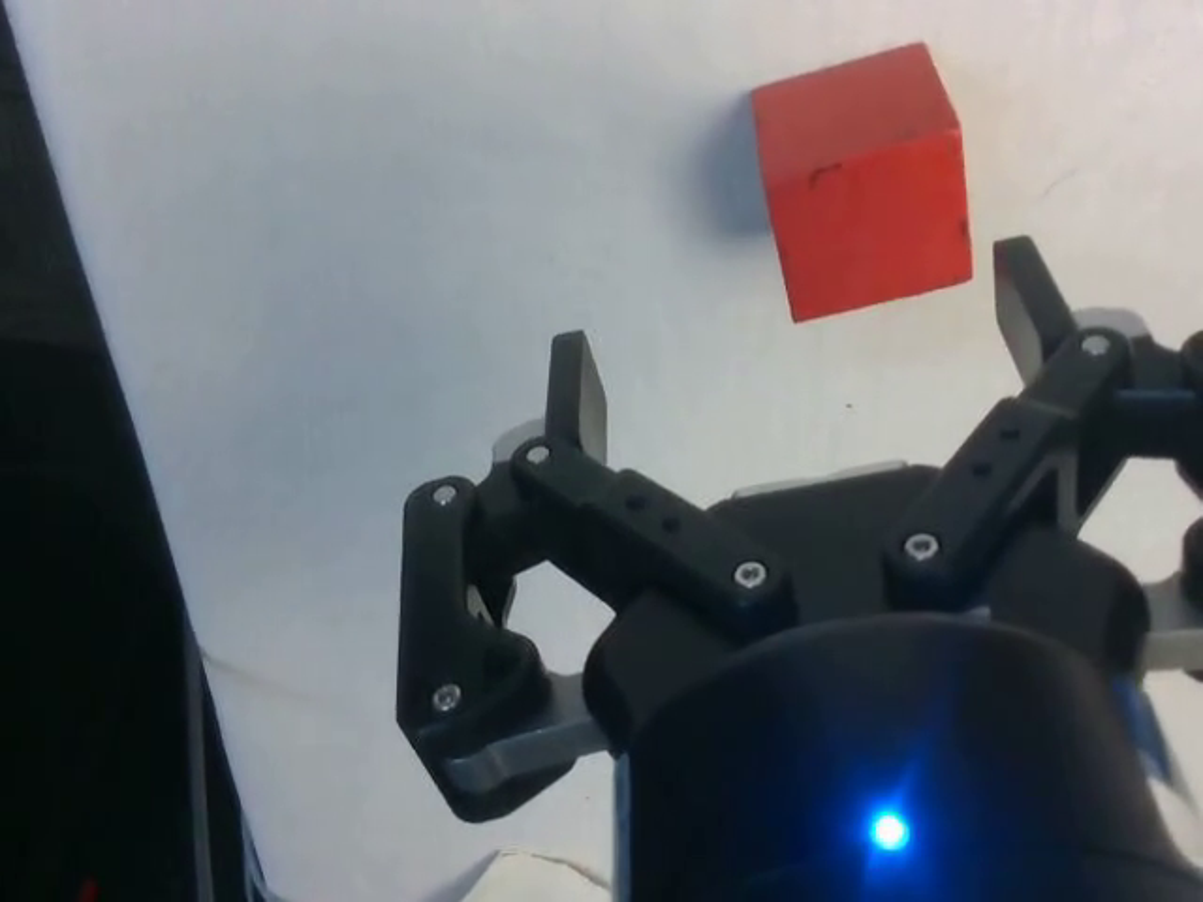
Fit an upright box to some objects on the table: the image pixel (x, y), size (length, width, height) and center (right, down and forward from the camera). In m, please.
1. red cube: [861, 164], [0.049, 0.048, 0.051], [0.072, -0.076, 0.322] m

